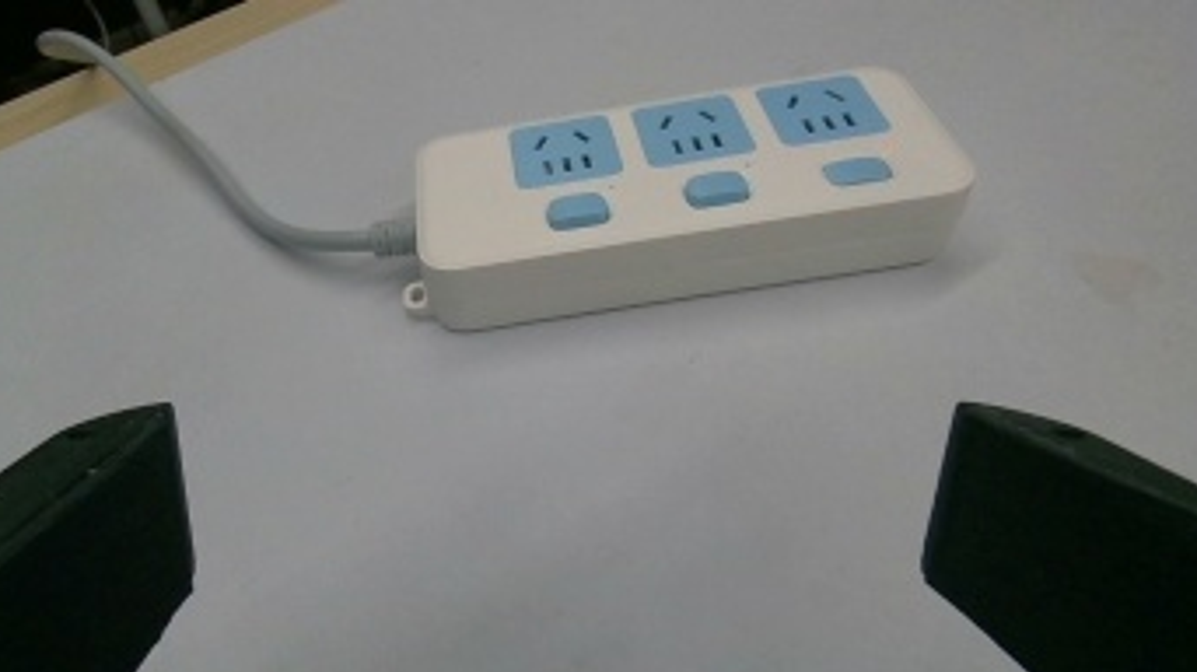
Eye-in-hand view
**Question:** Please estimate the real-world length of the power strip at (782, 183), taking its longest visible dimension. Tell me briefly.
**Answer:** I'd put the power strip at (782, 183) at 166 millimeters.

